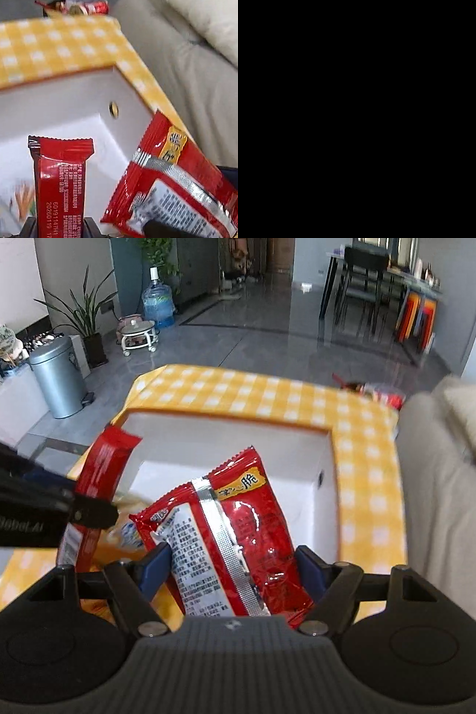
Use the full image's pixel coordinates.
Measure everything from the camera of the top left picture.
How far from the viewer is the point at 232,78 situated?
690 mm

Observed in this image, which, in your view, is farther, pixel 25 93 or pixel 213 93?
pixel 213 93

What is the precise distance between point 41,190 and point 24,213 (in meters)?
0.219

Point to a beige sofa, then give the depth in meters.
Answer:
(222,103), 0.655 meters

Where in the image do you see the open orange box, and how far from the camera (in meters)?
[1,129], 0.366 meters

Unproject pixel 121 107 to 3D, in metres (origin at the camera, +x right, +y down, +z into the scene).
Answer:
(0.003, -0.017, 0.408)

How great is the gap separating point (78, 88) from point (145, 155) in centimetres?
22.8

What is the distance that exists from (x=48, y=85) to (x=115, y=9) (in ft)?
2.268

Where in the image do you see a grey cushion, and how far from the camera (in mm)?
(222, 17), 699 mm

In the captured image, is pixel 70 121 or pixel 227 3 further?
pixel 227 3

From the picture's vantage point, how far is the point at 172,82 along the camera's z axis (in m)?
0.745

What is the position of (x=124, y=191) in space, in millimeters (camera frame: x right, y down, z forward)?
(4, 46, 174)

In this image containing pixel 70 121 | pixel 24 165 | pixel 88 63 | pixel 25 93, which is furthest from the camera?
pixel 88 63

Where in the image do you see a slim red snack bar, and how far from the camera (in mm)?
[60, 207], 132 mm

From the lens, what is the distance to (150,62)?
804 millimetres

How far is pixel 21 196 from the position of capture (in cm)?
33.6

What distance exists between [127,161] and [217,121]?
0.321 m

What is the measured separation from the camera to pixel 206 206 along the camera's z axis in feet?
0.586

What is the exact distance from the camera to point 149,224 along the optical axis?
0.169 metres

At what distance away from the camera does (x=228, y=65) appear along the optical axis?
0.721 meters

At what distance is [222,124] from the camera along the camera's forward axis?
0.639 metres
